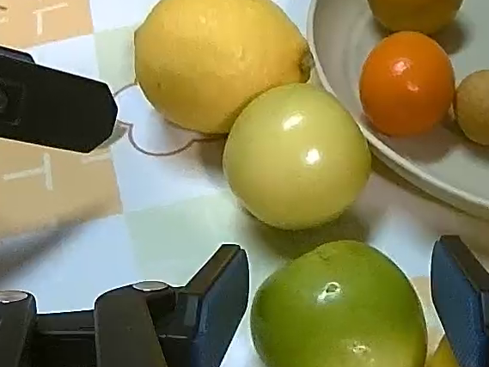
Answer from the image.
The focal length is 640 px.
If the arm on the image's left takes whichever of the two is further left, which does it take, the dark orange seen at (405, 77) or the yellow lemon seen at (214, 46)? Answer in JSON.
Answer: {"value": "the yellow lemon"}
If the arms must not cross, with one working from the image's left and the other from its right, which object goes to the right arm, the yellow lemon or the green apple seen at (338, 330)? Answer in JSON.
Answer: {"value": "the green apple"}
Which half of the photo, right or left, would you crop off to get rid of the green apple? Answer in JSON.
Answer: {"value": "right"}
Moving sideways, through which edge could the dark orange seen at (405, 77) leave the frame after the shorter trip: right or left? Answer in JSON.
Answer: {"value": "right"}
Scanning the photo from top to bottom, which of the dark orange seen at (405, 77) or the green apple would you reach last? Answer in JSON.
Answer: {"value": "the green apple"}
